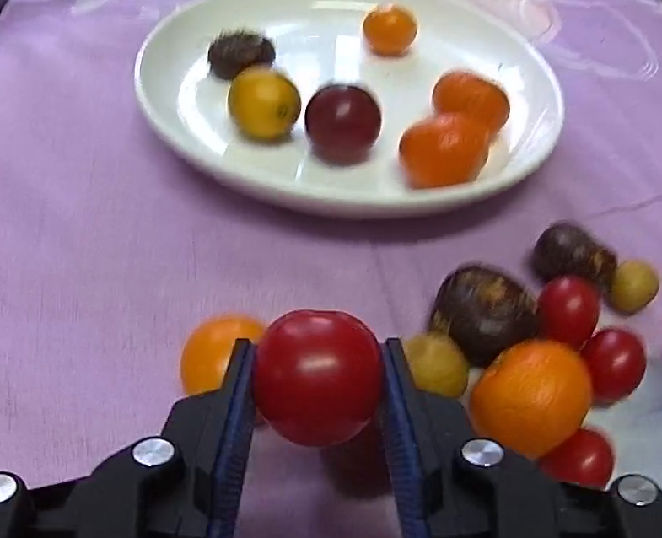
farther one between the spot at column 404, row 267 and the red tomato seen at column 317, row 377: spot at column 404, row 267
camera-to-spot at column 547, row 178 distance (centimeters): 28.0
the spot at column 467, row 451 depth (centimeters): 7.8
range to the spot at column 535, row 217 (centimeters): 26.0
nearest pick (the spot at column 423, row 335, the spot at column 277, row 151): spot at column 423, row 335
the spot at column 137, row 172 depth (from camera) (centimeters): 25.3
